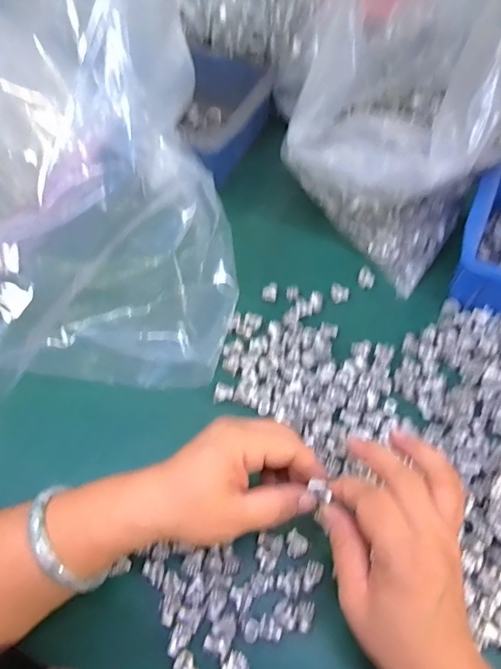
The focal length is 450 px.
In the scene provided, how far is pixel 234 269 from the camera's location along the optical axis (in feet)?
1.499

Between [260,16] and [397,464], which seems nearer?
[397,464]

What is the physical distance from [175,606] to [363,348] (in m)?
0.256

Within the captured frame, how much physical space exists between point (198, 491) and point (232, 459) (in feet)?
0.087

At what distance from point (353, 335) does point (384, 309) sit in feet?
0.144

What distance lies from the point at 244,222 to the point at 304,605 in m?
0.366

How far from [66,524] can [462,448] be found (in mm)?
299

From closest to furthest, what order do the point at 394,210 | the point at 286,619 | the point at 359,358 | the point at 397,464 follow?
1. the point at 397,464
2. the point at 286,619
3. the point at 359,358
4. the point at 394,210

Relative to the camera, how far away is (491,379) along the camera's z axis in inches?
15.39

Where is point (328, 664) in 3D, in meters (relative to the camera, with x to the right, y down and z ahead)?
(0.052, 0.218, 0.290)

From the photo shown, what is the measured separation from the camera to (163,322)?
0.437m

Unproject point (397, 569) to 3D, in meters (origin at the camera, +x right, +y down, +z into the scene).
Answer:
(0.074, 0.119, 0.223)

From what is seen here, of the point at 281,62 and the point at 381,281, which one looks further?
the point at 281,62

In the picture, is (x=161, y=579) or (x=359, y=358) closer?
(x=161, y=579)

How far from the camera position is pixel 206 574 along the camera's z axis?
0.310 metres

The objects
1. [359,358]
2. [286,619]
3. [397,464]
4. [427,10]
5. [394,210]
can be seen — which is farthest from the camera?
[427,10]

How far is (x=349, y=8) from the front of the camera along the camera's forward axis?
40.2cm

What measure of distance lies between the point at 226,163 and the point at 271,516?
38.6cm

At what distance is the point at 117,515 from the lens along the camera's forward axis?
26.2cm

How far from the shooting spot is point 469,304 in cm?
42.1

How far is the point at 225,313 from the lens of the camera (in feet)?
1.413

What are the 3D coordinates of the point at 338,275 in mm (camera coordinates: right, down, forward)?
(98, -65, 498)

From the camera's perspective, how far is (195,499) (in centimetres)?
25.7
